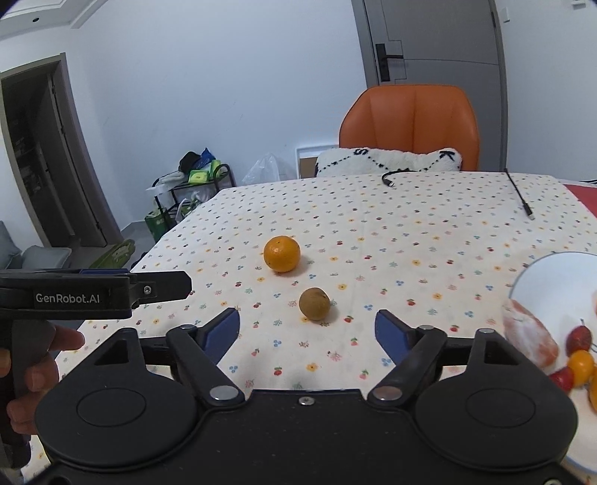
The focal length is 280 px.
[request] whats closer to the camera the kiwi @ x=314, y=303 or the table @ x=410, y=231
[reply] kiwi
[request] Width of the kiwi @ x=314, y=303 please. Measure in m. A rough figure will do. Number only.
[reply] 0.03
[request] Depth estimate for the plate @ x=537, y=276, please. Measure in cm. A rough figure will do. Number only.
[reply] 17
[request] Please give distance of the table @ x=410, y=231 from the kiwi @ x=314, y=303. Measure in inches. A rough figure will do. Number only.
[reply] 6
